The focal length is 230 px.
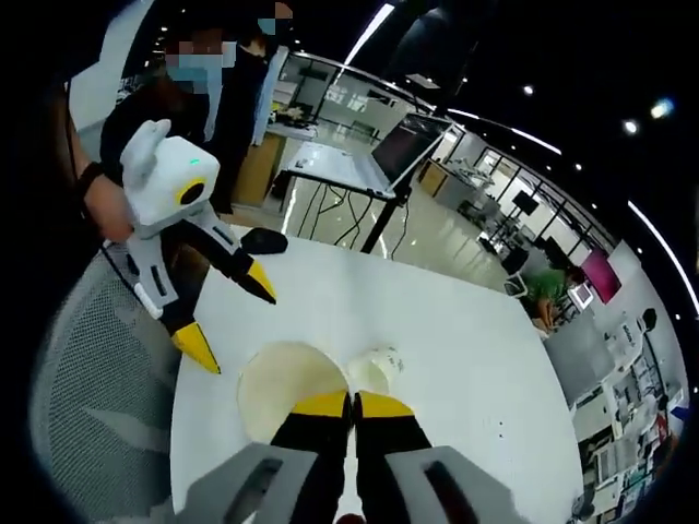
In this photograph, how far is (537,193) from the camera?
358.2 cm

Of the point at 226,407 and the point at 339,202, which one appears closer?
the point at 226,407

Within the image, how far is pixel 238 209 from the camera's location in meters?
1.667

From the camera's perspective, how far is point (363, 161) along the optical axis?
0.699 meters

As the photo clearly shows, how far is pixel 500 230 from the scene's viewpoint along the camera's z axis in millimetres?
3955

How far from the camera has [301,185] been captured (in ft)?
7.944

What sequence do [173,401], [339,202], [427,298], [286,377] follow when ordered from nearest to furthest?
[286,377] → [173,401] → [427,298] → [339,202]

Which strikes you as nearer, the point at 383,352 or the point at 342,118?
the point at 383,352

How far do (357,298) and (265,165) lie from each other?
5.065ft

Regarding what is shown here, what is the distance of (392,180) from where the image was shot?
513mm

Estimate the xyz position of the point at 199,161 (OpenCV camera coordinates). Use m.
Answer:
(-0.109, -0.084, 0.123)

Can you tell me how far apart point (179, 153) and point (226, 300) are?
0.271m

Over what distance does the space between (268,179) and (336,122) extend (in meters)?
4.719

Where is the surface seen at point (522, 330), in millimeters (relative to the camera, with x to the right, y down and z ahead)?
(687, 209, 716)

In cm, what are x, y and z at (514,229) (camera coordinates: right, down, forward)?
(337.8, -100.1, 378.5)

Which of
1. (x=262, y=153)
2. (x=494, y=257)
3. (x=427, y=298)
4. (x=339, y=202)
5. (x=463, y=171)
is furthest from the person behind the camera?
(x=463, y=171)

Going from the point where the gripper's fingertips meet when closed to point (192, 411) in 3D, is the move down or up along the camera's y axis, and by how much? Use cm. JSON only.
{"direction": "down", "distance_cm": 11.1}

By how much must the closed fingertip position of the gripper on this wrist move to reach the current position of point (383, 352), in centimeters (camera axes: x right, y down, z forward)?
(3.7, 5.3, 19.6)

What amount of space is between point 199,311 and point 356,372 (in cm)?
26.3

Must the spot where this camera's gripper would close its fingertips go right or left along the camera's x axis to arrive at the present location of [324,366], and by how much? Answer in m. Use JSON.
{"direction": "left", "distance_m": 0.026}

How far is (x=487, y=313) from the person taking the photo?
663 millimetres

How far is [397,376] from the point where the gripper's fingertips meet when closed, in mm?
202

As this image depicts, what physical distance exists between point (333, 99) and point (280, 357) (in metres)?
6.420

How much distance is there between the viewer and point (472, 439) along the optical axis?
1.043 ft

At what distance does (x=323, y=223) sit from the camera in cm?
203.4

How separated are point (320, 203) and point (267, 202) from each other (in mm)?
590
